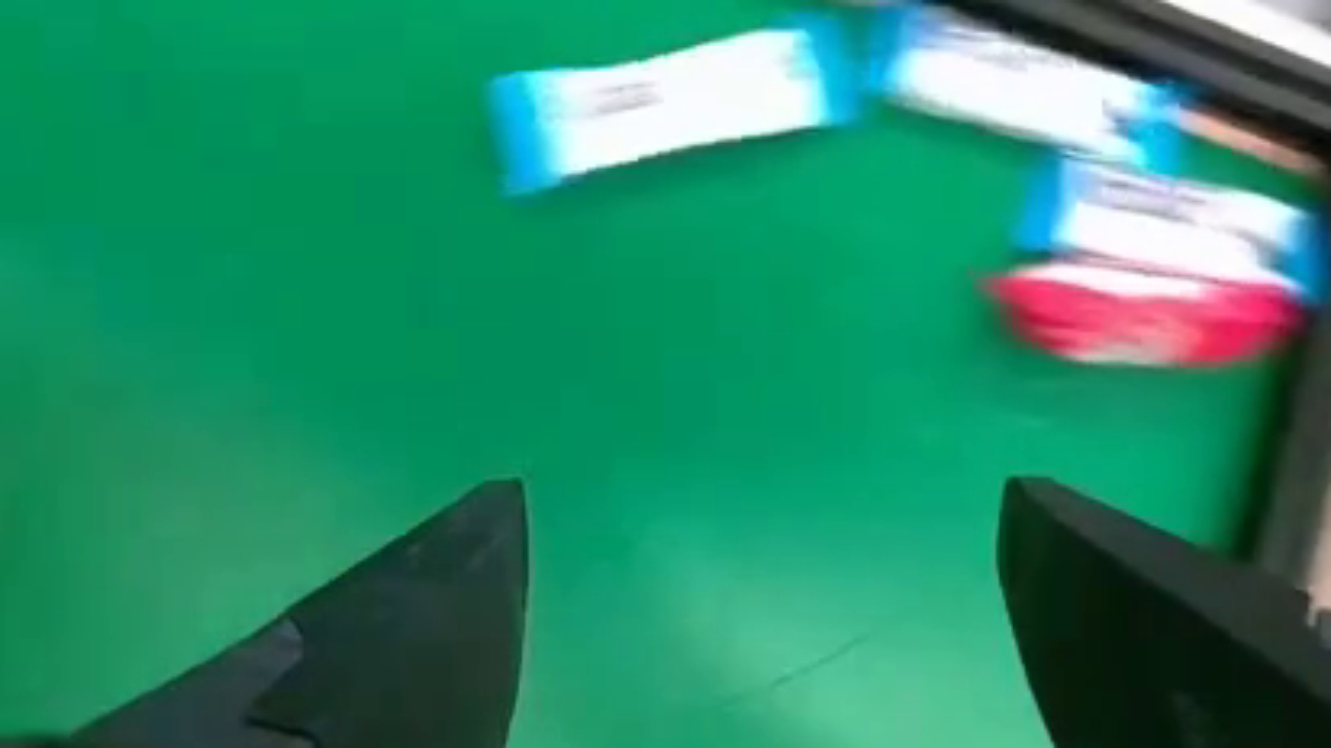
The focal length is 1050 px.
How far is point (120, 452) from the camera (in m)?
0.29
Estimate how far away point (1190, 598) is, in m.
0.08
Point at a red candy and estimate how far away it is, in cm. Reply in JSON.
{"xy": [1097, 311], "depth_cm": 31.1}
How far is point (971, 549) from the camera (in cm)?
31.5
